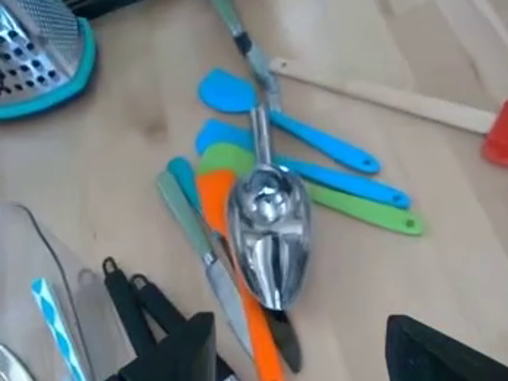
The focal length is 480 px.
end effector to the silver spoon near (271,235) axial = 25.2 cm
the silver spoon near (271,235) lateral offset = 0.4 cm to the left
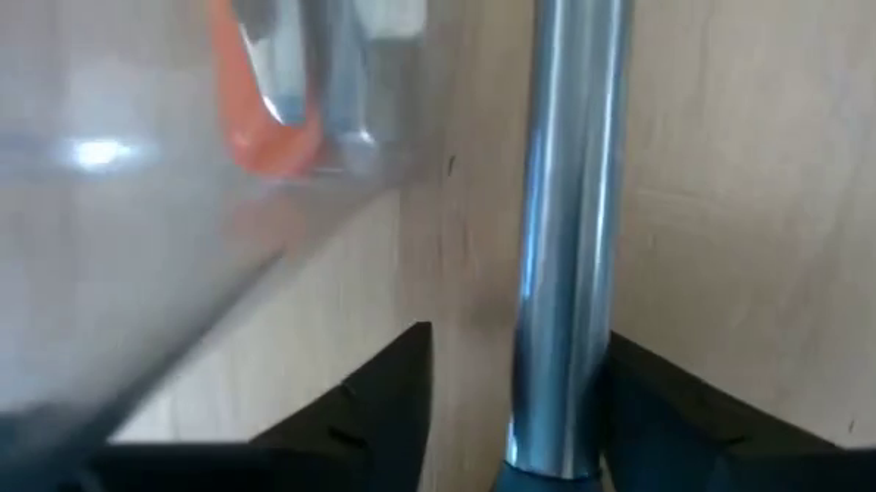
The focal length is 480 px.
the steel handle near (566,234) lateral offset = 0.6 cm to the right
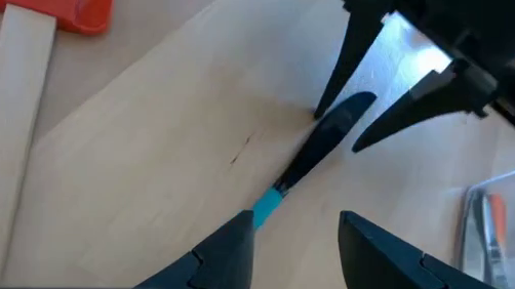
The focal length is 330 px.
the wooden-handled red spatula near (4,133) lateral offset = 11.9 cm to the left
